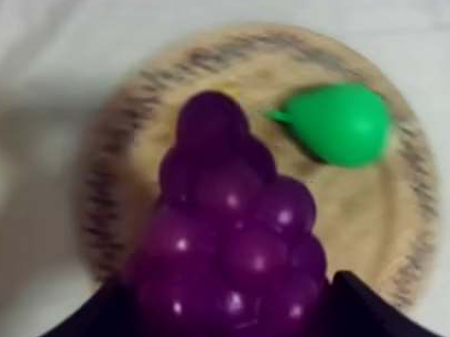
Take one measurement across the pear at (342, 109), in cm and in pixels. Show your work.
True size ≈ 7.3 cm
Endpoints: (311, 153), (361, 84)
Apparent size = √((361 - 311)² + (153 - 84)²) = 85 px
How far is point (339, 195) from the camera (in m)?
0.38
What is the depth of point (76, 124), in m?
0.35
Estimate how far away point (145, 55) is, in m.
0.36
